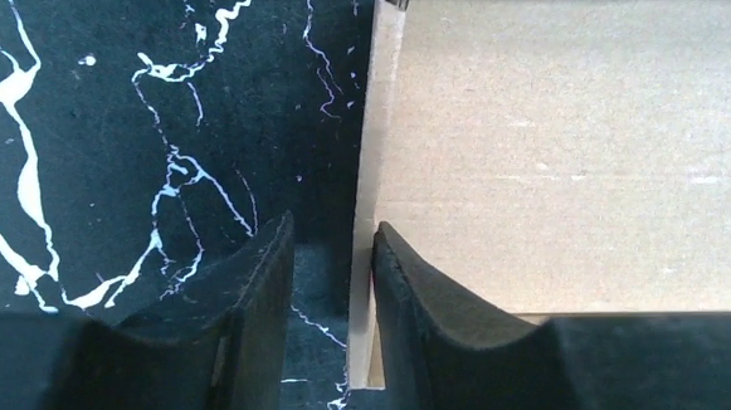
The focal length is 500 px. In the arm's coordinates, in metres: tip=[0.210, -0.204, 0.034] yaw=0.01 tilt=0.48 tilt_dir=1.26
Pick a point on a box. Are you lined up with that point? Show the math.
Box: at (573, 140)
Where the gripper would land: (322, 201)
Error right in the image ≈ 0.078 m
Error up in the image ≈ 0.022 m
Image right, in the arm's axes = (cos(yaw), sin(yaw)) = (cos(0.01), sin(0.01)) = (1.000, 0.010)
Image up, in the arm's axes = (-sin(yaw), cos(yaw)) = (-0.010, 1.000)
Move = error right × image right + error up × image up = 0.078 × (1.000, 0.010) + 0.022 × (-0.010, 1.000) = (0.078, 0.023) m
Goal = tip + move = (0.210, -0.204) + (0.078, 0.023) = (0.288, -0.181) m
Length of the move = √(0.078² + 0.023²) = 0.081 m
Lined up (within 0.02 m)? 0.081 ≥ 0.02, so no
